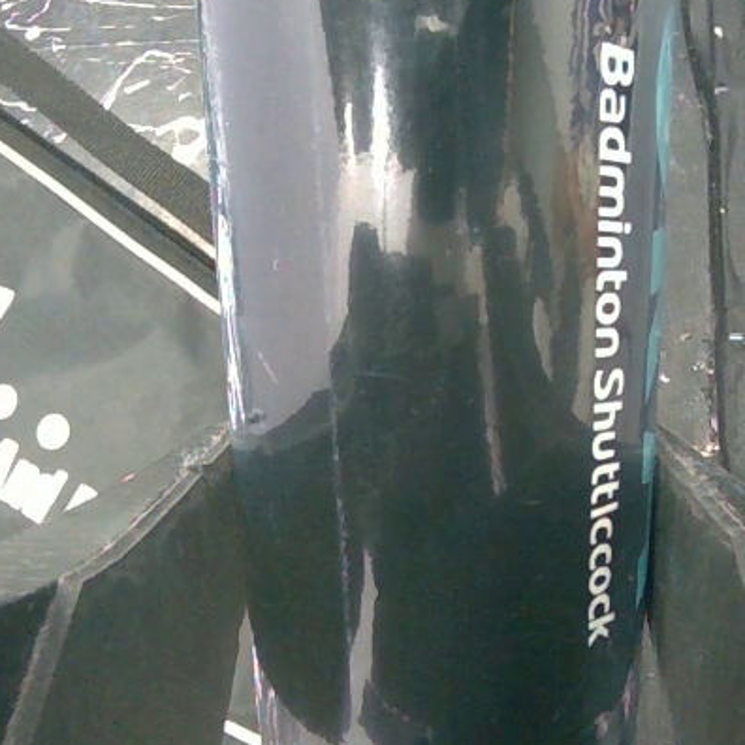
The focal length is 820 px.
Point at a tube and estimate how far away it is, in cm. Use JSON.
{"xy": [437, 14], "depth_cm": 8.9}
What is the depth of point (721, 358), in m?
0.279
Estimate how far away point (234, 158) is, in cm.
10.3
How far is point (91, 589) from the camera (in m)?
0.075
